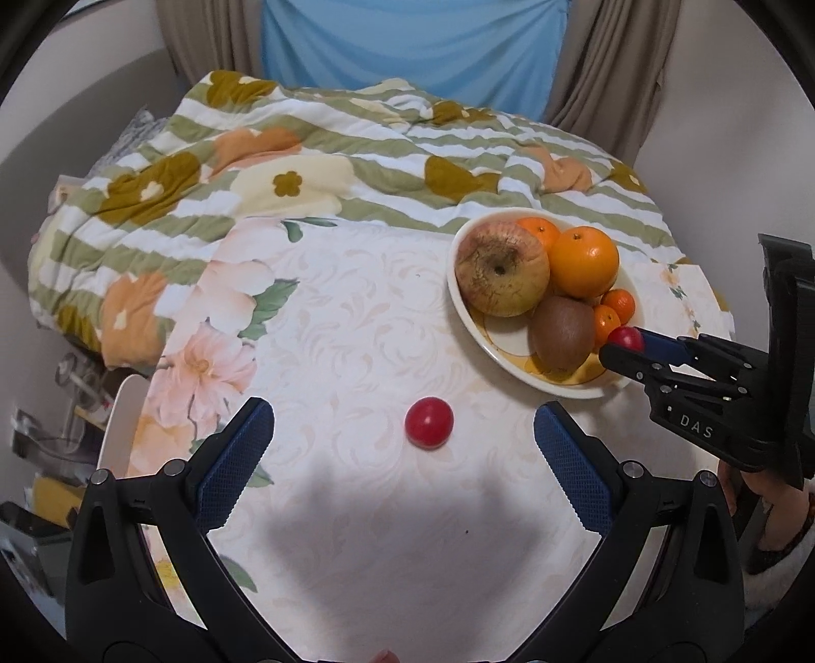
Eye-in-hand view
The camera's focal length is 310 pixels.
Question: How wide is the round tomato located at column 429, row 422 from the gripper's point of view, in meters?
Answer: Approximately 0.030m.

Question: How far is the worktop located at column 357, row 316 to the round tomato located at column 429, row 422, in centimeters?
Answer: approx 10.6cm

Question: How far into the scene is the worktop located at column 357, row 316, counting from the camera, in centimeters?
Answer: The depth is 24.9cm.

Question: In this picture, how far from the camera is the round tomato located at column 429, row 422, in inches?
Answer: Looks like 7.2in.

